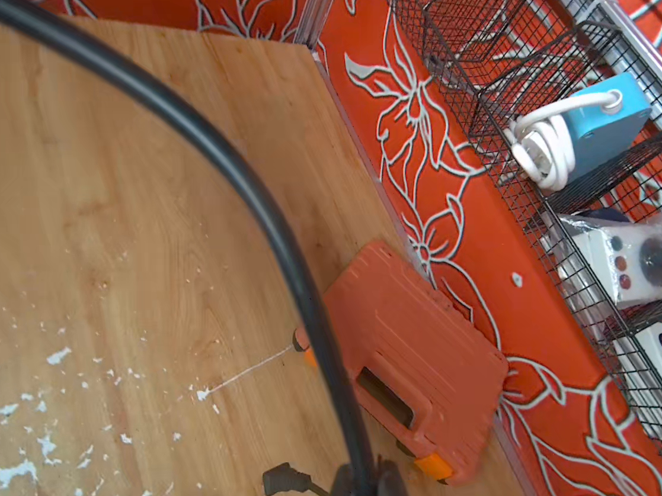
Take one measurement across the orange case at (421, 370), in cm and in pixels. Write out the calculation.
Physical size ≈ 26.6 cm
Endpoints: (334, 282), (487, 437)
Size in pixels = √((487 − 334)² + (437 − 282)²) = 218 px
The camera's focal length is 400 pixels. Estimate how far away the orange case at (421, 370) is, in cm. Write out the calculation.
Distance from the camera = focal length × physical size / size in pixels = 400 × 26.6 / 218 = 48.8 cm
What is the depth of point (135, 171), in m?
0.52
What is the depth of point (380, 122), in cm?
72.6
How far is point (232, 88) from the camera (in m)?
0.67
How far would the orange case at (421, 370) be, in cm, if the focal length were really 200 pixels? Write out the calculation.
Distance from the camera = focal length × physical size / size in pixels = 200 × 26.6 / 218 = 24.4 cm
